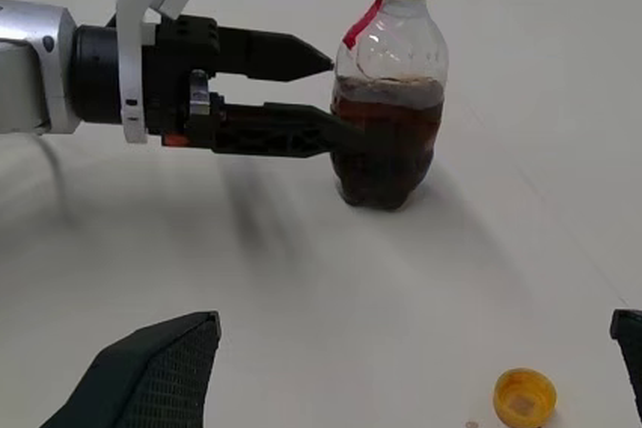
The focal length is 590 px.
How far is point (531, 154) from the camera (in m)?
0.451
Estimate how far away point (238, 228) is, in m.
0.362
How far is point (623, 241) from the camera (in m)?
0.393
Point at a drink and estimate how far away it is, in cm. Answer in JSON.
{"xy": [400, 113], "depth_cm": 33.0}
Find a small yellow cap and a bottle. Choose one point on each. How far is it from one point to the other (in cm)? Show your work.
Small yellow cap: at (523, 400), depth ≈ 28.9 cm
Bottle: at (392, 55), depth ≈ 31.4 cm
Gap across the image ≈ 19.0 cm
Depth gap = 31.4 - 28.9 = 2.5 cm
Distance = sqrt(gap across the image^2 + depth gap^2) = sqrt(19.0^2 + 2.5^2) = 19.2 cm
